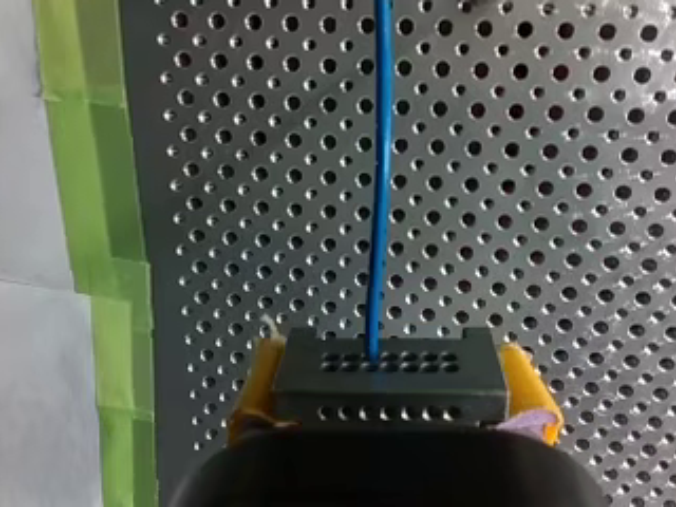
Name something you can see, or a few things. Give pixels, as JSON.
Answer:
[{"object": "connector", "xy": [389, 370]}]

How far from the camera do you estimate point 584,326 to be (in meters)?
0.362

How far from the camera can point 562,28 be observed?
317 millimetres

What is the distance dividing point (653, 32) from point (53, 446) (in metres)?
0.464

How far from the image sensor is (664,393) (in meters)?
0.369

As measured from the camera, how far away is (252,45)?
34.7cm

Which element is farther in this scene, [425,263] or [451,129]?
[425,263]

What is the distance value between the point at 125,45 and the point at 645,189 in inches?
11.47

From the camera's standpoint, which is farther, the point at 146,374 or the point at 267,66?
the point at 146,374

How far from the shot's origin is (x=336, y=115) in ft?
1.148

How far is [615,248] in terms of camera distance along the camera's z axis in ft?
1.129

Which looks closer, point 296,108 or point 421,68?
point 421,68

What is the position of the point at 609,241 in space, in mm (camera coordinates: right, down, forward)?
(150, -7, 344)

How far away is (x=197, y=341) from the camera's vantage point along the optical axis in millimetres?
413

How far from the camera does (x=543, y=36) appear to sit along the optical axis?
318 millimetres

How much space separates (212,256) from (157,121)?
8.3 centimetres

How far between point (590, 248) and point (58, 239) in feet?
1.047

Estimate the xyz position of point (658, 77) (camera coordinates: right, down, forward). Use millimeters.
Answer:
(161, -89, 314)
